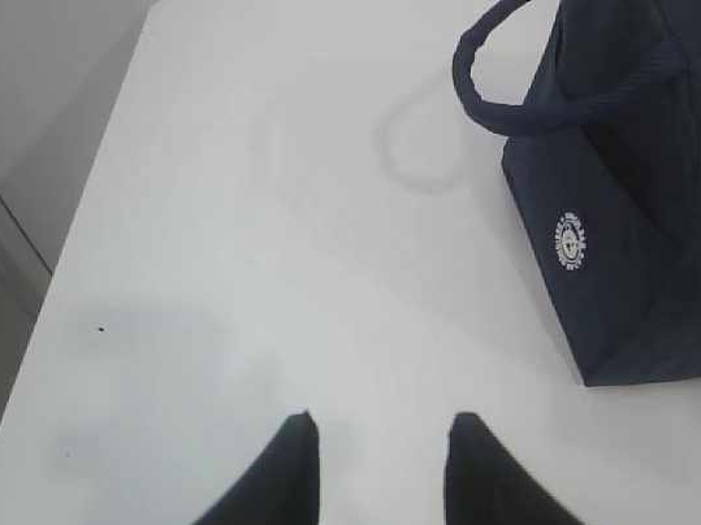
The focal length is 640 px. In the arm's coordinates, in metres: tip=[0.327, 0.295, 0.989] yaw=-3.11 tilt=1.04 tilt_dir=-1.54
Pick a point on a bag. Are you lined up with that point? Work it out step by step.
Bag: at (644, 208)
Where the gripper would land if it went straight down: below the picture
Offset right in the picture ≈ 0.123 m
Offset up in the picture ≈ 0.167 m
Picture right, in the arm's axes = (cos(yaw), sin(yaw)) = (cos(-3.11), sin(-3.11)) = (-1.000, -0.032)
Picture up, in the arm's axes = (-sin(yaw), cos(yaw)) = (0.032, -1.000)
Move = offset right × picture right + offset up × picture up = 0.123 × (-1.000, -0.032) + 0.167 × (0.032, -1.000) = (-0.118, -0.171) m
New position = tip + move = (0.327, 0.295) + (-0.118, -0.171) = (0.209, 0.124) m
Distance to move = √((-0.118)² + (-0.171)²) = 0.208 m
Lined up (within 0.02 m)? 0.208 ≥ 0.02, so no
